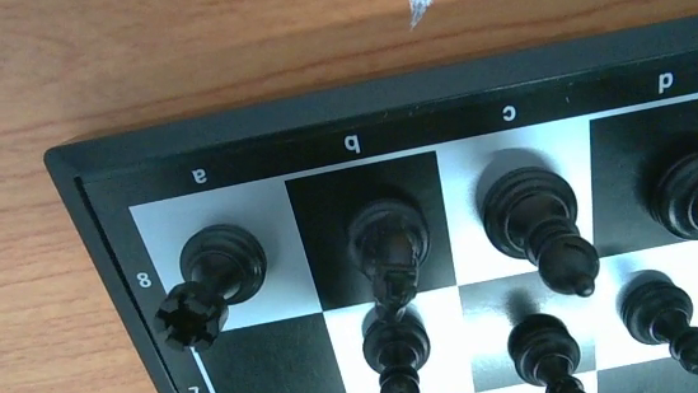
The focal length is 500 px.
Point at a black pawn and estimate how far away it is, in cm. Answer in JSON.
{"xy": [543, 351], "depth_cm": 11.5}
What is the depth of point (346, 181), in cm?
10.2
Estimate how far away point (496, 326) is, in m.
0.119
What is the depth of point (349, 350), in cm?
12.0
